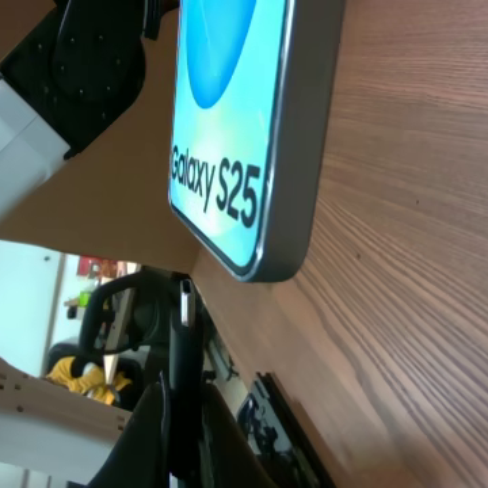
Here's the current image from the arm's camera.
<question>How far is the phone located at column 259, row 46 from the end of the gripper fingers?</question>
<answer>about 7.2 cm</answer>
